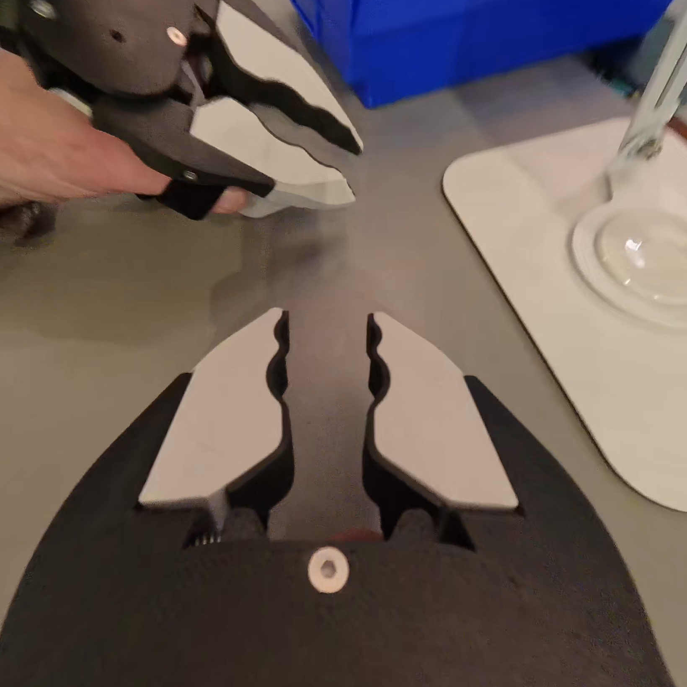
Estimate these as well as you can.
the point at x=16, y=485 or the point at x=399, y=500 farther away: the point at x=16, y=485
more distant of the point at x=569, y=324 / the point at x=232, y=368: the point at x=569, y=324
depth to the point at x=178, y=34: 12.8cm
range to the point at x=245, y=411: 8.1cm
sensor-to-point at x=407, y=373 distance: 9.6cm
